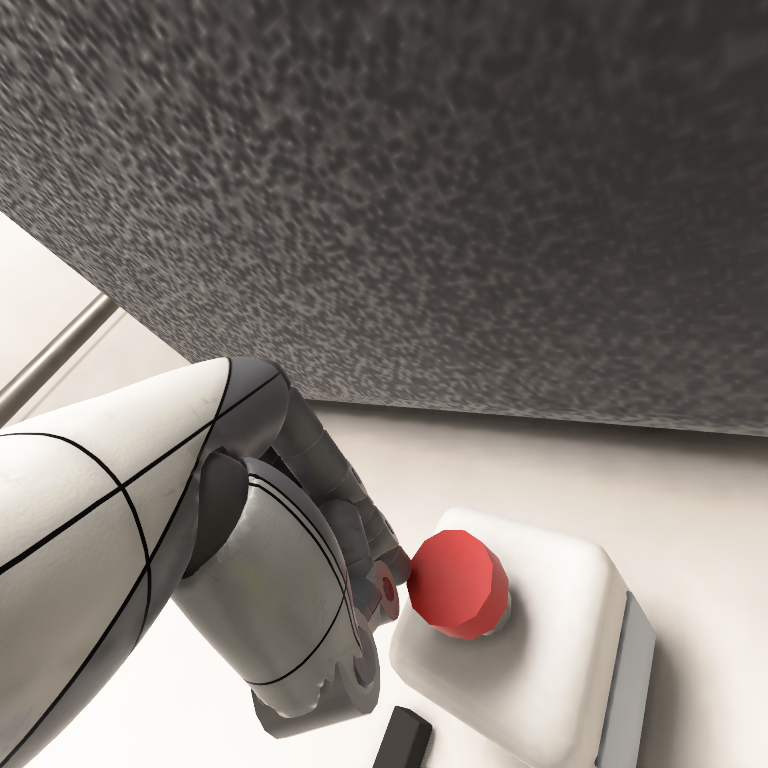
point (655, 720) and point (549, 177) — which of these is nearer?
point (549, 177)

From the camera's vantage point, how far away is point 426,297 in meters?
0.283

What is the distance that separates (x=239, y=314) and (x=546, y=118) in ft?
1.124

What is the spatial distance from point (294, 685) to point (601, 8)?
20.2 cm

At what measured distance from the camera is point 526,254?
0.721ft

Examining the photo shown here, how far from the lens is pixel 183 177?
293mm

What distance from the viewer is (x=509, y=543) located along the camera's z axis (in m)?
0.202

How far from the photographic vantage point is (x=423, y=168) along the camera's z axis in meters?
0.206

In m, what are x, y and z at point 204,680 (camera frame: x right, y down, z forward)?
(-0.174, 0.288, 0.415)

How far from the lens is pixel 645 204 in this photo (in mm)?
174

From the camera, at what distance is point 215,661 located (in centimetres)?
42.2

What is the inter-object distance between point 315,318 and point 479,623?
0.274 m

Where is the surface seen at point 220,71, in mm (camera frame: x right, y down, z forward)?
(-81, -155, 212)

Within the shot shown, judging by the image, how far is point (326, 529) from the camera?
94 millimetres

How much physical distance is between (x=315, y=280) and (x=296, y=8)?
0.169 meters

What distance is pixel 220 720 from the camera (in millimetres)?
378

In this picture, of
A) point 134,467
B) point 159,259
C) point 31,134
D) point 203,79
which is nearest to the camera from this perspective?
point 134,467

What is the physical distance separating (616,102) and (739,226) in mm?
69

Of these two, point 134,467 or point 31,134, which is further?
point 31,134

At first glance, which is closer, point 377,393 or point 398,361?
point 398,361

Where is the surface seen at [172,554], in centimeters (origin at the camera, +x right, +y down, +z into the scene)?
(-3.3, 2.6, 6.6)

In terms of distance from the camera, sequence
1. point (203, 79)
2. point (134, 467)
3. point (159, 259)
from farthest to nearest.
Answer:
1. point (159, 259)
2. point (203, 79)
3. point (134, 467)

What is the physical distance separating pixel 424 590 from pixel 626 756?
13.2cm
